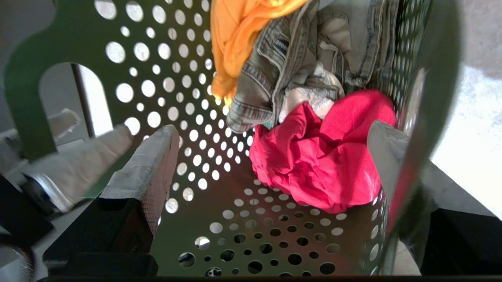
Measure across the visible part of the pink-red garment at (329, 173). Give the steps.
Physical size ≈ 13.4 cm
Endpoints: (318, 117), (338, 212)
Size in the image = √((338 − 318)² + (212 − 117)²) = 97 px
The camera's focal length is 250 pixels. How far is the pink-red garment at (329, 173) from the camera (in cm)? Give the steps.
Distance = focal length × physical size ÷ size in the image = 250 × 13.4 ÷ 97 = 34.5 cm
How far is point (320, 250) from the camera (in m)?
0.30
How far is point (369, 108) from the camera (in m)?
0.31
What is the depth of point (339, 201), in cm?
33.1
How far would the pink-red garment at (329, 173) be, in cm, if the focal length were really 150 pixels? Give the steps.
Distance = focal length × physical size ÷ size in the image = 150 × 13.4 ÷ 97 = 20.7 cm
